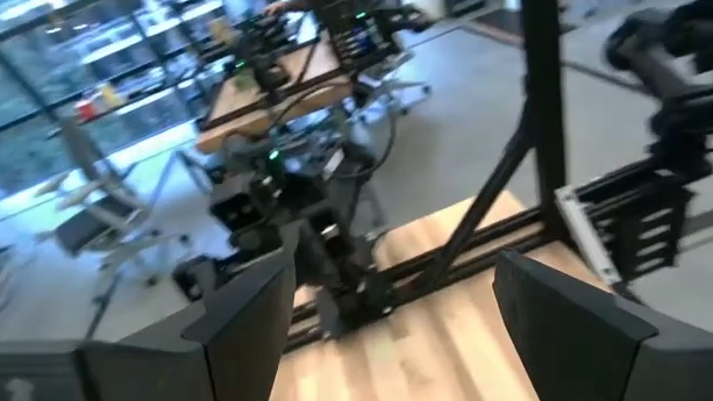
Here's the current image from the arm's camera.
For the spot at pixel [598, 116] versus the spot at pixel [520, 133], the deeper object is the spot at pixel [598, 116].
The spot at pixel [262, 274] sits 8.9 cm from the camera.
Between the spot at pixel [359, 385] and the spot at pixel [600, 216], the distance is 48.1 cm.
